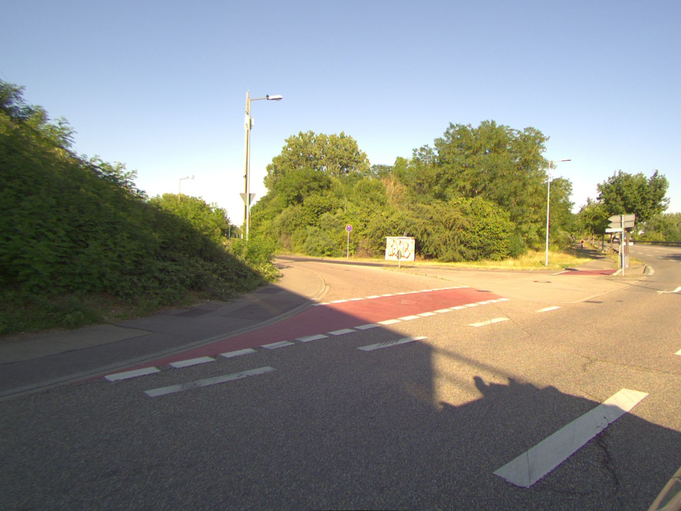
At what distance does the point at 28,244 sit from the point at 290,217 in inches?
1536

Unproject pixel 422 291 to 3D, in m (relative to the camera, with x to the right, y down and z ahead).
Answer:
(2.70, 1.12, 13.78)

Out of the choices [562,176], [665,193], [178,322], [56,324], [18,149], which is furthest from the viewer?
[562,176]

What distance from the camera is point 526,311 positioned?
9924mm

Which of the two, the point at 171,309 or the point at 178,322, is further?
the point at 171,309

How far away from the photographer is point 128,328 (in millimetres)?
7372

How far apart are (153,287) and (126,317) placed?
4.92 ft

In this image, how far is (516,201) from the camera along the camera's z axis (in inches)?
1579

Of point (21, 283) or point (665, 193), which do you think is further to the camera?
point (665, 193)

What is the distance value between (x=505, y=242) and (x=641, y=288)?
21126 millimetres

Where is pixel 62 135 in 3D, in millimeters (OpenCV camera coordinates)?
(-9001, -3756, 14141)

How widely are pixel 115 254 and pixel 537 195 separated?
137 ft

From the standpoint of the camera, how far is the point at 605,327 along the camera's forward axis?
7998mm

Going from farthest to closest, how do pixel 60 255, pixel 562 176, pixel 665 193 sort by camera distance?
pixel 562 176 → pixel 665 193 → pixel 60 255

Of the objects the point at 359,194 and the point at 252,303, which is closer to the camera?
the point at 252,303

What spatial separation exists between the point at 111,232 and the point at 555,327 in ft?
31.4

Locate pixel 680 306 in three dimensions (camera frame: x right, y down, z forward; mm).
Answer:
(9283, 1341, 11110)

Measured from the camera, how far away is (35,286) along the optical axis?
298 inches

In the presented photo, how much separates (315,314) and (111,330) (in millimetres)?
3875

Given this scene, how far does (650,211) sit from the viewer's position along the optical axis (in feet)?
116

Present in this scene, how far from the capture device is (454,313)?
31.4 ft

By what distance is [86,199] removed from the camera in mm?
9449

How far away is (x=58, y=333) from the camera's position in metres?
6.83
